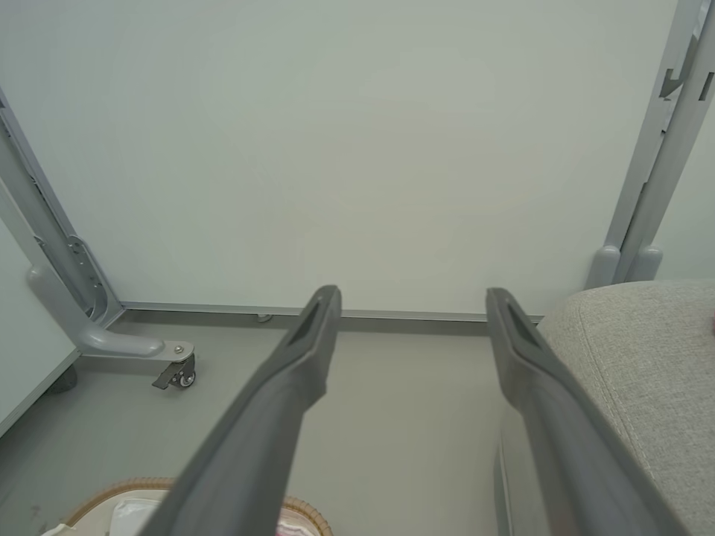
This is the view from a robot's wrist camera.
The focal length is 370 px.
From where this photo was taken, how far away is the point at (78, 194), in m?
0.674
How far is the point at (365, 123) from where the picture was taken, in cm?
51.8
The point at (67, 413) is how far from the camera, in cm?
68.7
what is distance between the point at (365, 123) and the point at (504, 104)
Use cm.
19.3
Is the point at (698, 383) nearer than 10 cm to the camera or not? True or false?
false
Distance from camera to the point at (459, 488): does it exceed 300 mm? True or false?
true
